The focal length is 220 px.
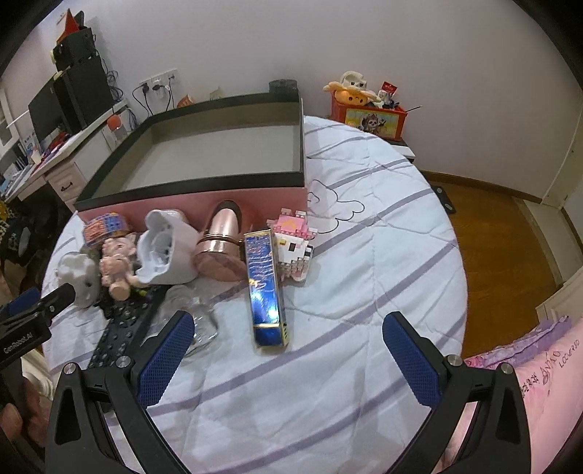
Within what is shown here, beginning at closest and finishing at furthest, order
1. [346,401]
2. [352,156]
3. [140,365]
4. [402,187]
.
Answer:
[140,365], [346,401], [402,187], [352,156]

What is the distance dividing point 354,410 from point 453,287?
133 millimetres

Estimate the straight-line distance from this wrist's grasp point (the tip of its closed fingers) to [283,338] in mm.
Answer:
22

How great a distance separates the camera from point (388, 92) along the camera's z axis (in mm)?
834

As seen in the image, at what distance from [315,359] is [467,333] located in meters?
1.06

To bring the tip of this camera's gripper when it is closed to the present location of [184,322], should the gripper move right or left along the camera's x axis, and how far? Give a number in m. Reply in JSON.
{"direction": "left", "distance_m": 0.051}

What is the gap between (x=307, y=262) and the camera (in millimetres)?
167

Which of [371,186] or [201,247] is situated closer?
[201,247]

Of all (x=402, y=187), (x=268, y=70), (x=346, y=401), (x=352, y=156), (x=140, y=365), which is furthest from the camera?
(x=268, y=70)

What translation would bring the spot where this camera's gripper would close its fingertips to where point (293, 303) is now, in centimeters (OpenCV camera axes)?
(0.3, 0.3, 3.4)

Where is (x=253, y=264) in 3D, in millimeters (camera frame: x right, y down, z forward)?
(-23, 10, 151)

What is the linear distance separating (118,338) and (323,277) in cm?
18.0

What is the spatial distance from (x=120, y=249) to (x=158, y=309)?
62mm

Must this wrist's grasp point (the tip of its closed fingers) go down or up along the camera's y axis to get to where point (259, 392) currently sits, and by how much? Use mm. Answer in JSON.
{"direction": "down", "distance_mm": 57}

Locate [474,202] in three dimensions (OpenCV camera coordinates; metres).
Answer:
(1.401, -0.356, 1.217)

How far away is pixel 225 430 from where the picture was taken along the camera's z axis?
0.11 metres

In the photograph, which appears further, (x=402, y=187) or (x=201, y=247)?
(x=402, y=187)

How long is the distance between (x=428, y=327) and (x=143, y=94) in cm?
145.6

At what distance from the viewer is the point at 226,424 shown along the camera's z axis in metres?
0.11

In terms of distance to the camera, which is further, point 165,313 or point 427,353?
point 165,313

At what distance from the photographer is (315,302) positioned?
0.532ft

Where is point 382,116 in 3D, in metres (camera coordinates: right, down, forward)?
(0.418, -0.587, 0.800)

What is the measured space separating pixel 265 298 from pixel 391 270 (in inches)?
4.19

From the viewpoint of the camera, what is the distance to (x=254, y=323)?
14.0cm

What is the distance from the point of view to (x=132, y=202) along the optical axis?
0.18m

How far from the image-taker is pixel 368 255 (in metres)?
0.18

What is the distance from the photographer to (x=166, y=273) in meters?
0.15
